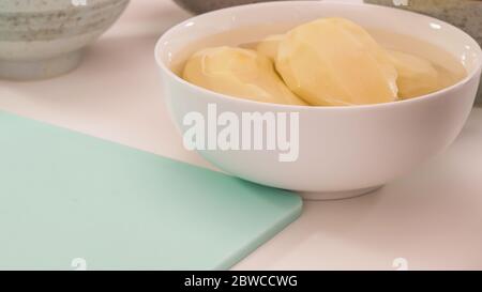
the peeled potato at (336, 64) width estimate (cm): 5.1
